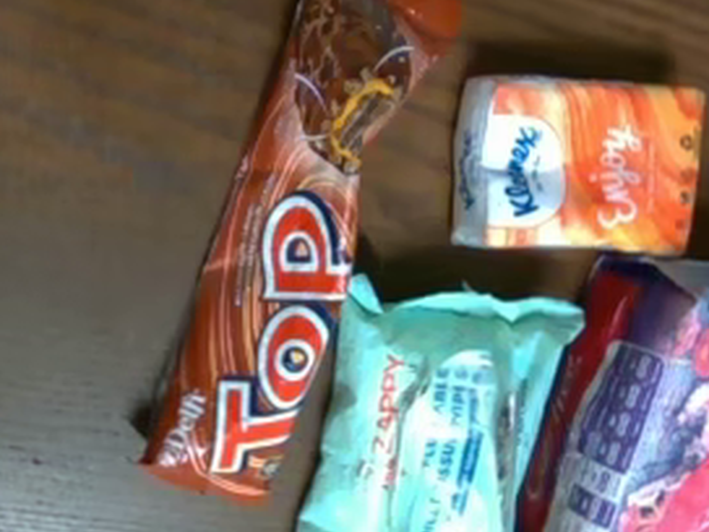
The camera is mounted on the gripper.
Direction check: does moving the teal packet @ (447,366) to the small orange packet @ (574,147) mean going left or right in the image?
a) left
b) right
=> b) right
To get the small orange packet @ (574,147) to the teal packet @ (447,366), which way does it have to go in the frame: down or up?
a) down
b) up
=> a) down
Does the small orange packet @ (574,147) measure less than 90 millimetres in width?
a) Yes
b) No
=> a) Yes
